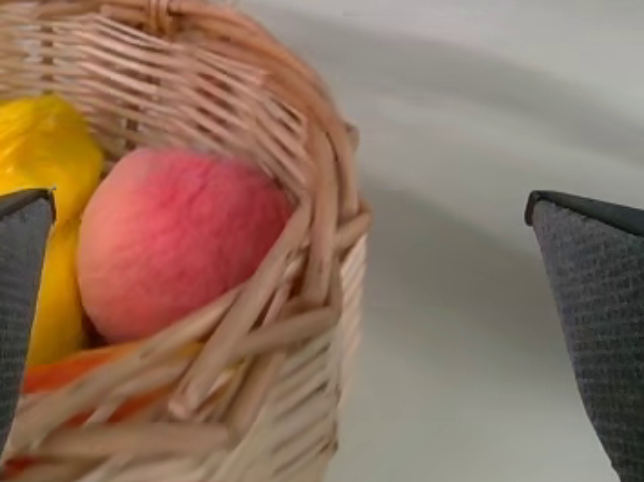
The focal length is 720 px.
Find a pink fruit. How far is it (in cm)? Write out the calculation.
Location: (180, 223)
Endpoints: (78, 283), (263, 172)
Size in pixels = sqrt((263 - 78)**2 + (283 - 172)**2) = 216 px
Actual size ~ 6.2 cm
Distance from the camera = focal length * actual size / size in pixels = 720 * 6.2 / 216 = 20.7 cm
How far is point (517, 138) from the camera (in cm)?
36.2
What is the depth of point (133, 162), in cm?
21.4
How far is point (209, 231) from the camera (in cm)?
19.1
